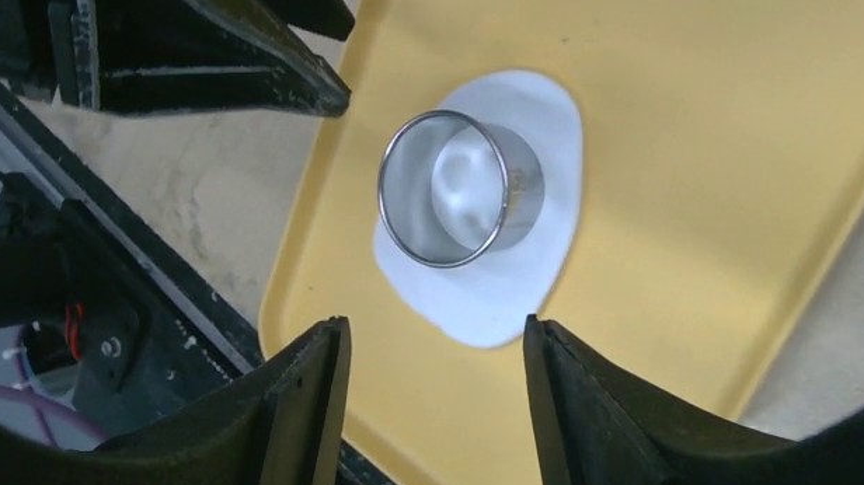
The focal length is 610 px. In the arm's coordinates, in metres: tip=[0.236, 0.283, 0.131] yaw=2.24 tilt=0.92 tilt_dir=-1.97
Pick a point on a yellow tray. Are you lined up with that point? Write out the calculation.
Yellow tray: at (746, 2)
Going straight down, the gripper lands at: (592, 265)
Error right in the image: about 0.056 m
Error up in the image: about 0.098 m
Image right, in the arm's axes = (cos(yaw), sin(yaw)) = (cos(2.24), sin(2.24)) = (-0.620, 0.784)
Image up, in the arm's axes = (-sin(yaw), cos(yaw)) = (-0.784, -0.620)
Move = error right * image right + error up * image up = 0.056 * (-0.620, 0.784) + 0.098 * (-0.784, -0.620) = (-0.112, -0.017) m
Target = tip + move = (0.236, 0.283) + (-0.112, -0.017) = (0.124, 0.266) m
Distance to move = sqrt((-0.112)^2 + (-0.017)^2) = 0.113 m
Lined up (within 0.02 m)? 0.113 >= 0.02, so no
